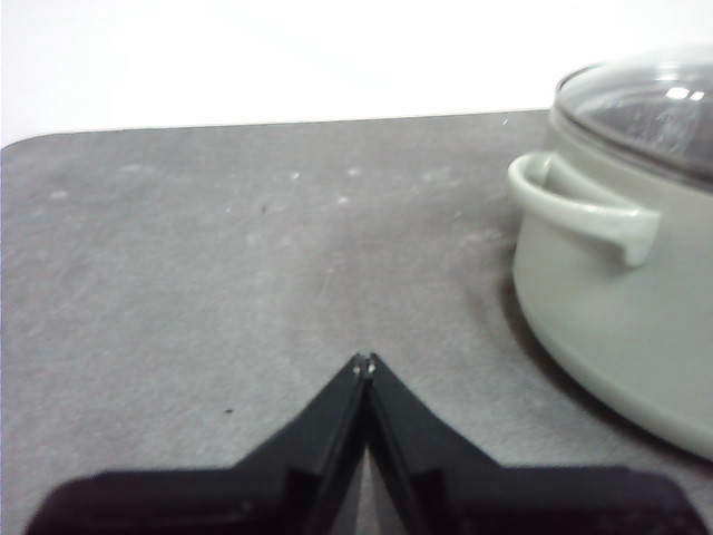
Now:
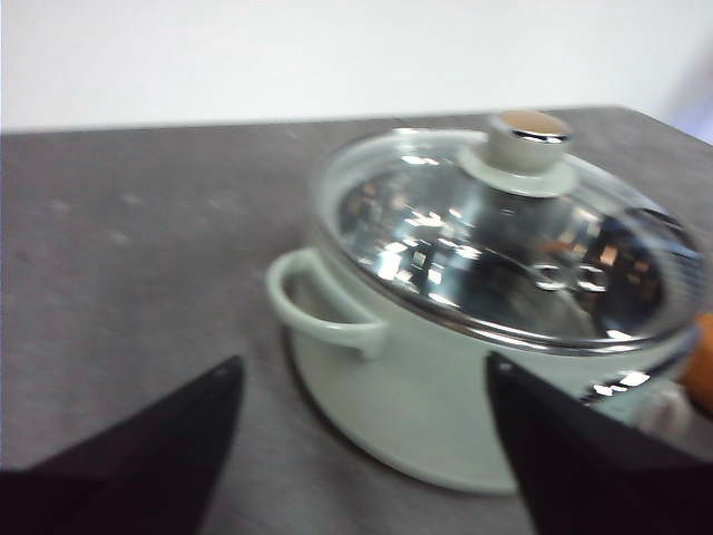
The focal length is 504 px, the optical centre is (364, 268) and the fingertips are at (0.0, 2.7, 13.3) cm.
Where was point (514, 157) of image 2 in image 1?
out of view
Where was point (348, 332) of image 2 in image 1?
[609, 218]
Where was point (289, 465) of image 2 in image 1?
[514, 412]
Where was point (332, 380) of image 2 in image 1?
[570, 308]
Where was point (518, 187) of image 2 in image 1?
out of view
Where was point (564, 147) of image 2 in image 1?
out of view
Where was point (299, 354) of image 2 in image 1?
[524, 292]
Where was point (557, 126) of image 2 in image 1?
out of view
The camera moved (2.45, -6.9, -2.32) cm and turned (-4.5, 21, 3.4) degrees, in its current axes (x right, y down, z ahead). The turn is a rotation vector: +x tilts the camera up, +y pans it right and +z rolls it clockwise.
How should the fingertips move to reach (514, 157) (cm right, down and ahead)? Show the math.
Match in image 1: out of view, so can't triangulate
Depth ≈ 27.9 cm
Right of the camera = (x - centre x) × depth / focal length = (514 - 364) × 27.9 / 504 = 8.3 cm
Down from the camera = (y - centre y) × depth / focal length = (157 - 268) × 27.9 / 504 = -6.1 cm
Offset = (right, down, depth) - fingertips = (8.3, -6.1, 27.9) - (0.0, 2.7, 13.3) = (8.3, -8.8, 14.6) cm
Would the fingertips close on that exact spot? no
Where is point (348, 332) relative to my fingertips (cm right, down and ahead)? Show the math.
Match in image 1: (609, 218)
Lens distortion: small
Without the rotation = (609, 218) rotated by (4.5, -21, -3.4) degrees = (405, 176)
Shift in y = 176 - 332 = -156 px
Pixels from centre = 176 - 268 = -92 px
Depth = (focal length × move down - pixels from centre × move ahead) / shift = (504 × (-6.9) - (-92) × (-2.32)) / (-156) = (-3477.6 - 213.44) / (-156) = -3691.04 / (-156) = 23.7 cm
Right of the camera = (x - centre x) × depth / focal length = (348 - 364) × 23.7 / 504 = -0.8 cm
Down from the camera = (y - centre y) × depth / focal length = (332 - 268) × 23.7 / 504 = 3.0 cm
Offset = (right, down, depth) - fingertips = (-0.8, 3.0, 23.7) - (0.0, 2.7, 13.3) = (-0.8, 0.3, 10.4) cm
Would the fingertips close on that exact spot? no
